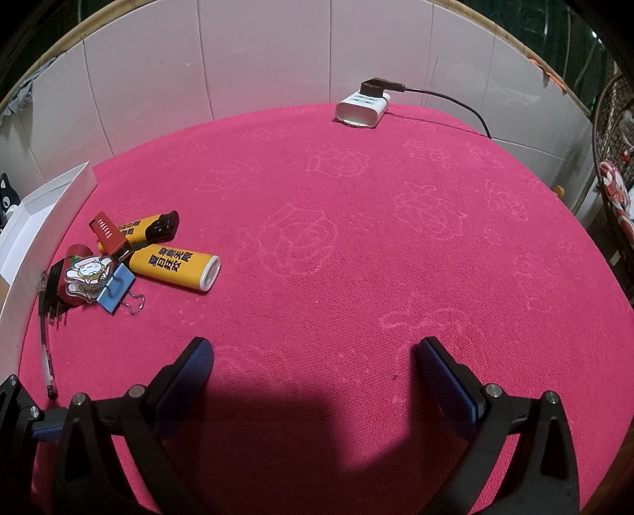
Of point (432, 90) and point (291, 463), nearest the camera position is point (291, 463).
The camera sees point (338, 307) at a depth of 12.7 cm.
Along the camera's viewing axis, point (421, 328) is 11.8 cm out.
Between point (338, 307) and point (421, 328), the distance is 4.6 cm.
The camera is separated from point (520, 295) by 12.4 cm.
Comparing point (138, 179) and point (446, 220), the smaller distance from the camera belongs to point (446, 220).
